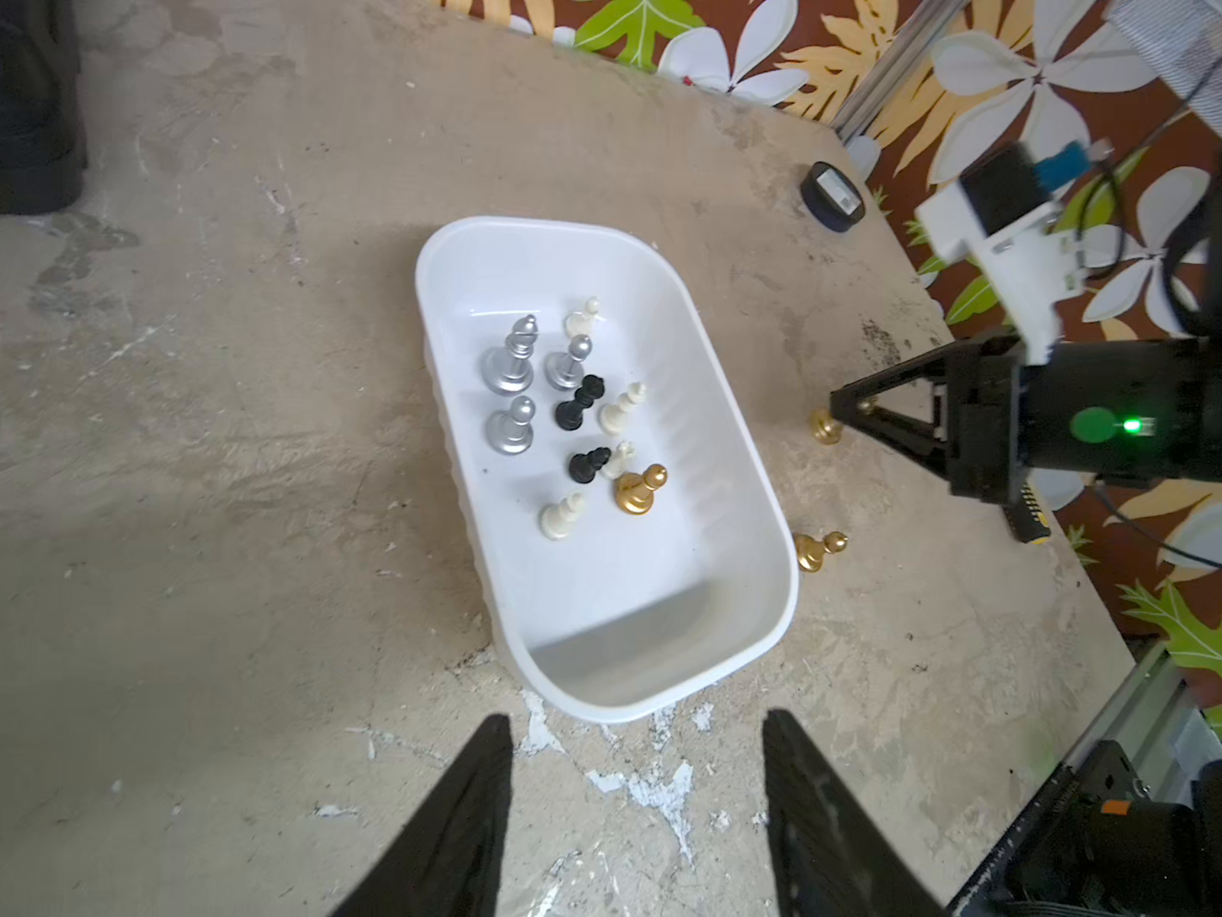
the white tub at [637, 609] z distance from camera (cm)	29
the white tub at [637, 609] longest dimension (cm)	25
